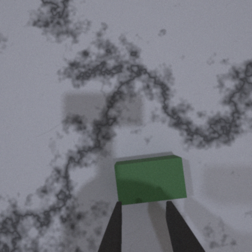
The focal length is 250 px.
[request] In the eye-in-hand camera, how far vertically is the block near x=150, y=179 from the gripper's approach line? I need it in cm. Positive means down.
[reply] -0.3
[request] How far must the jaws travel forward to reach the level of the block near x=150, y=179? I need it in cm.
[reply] 2.8
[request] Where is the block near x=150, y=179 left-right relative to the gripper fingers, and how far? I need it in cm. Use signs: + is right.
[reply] +0.6
